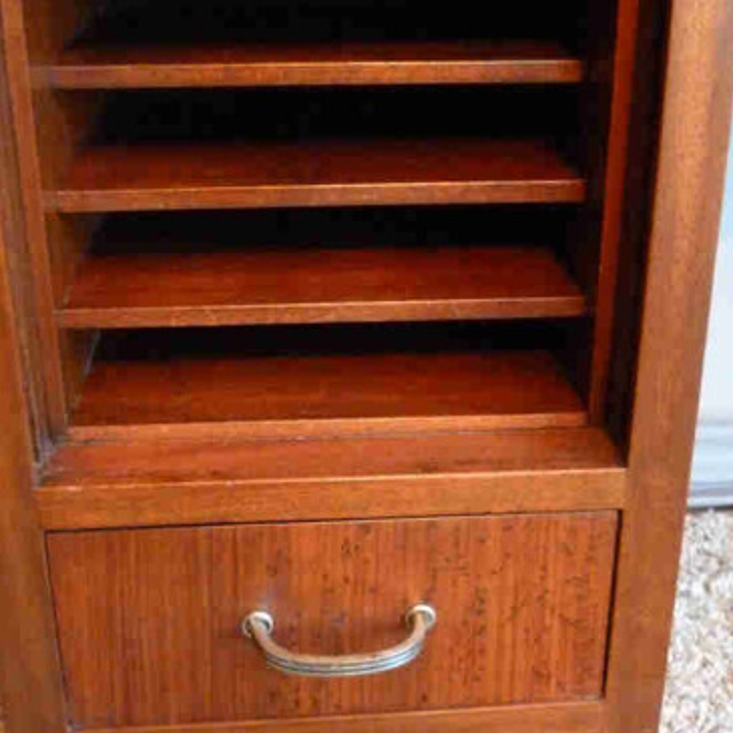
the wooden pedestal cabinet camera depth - 67.5 cm
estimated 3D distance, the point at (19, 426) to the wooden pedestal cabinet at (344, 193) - 19.5 cm
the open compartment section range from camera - 73.7 cm
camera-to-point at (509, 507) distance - 70.1 cm
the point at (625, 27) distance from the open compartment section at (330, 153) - 17.6 cm
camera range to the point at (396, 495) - 69.4 cm
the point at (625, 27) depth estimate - 64.6 cm
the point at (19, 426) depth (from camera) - 66.4 cm
